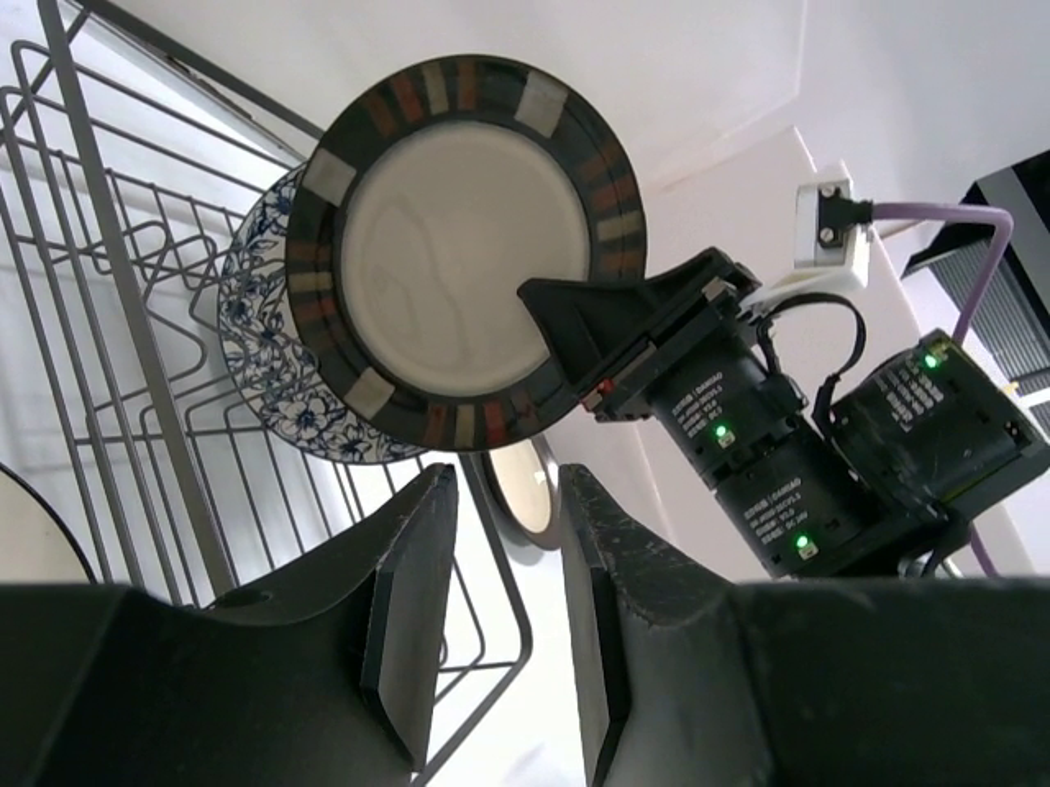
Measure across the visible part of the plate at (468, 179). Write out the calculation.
Actual size: about 22.1 cm
Edges: (369, 421), (551, 75)
Apparent size = sqrt((551 - 369)^2 + (421 - 75)^2) = 391 px
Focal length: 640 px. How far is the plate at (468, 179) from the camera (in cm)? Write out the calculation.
Depth = focal length * actual size / apparent size = 640 * 22.1 / 391 = 36.2 cm
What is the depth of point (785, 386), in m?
0.291
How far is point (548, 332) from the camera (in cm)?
35.3
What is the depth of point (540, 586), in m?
0.797
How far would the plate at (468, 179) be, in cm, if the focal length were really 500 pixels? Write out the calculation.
Depth = focal length * actual size / apparent size = 500 * 22.1 / 391 = 28.3 cm
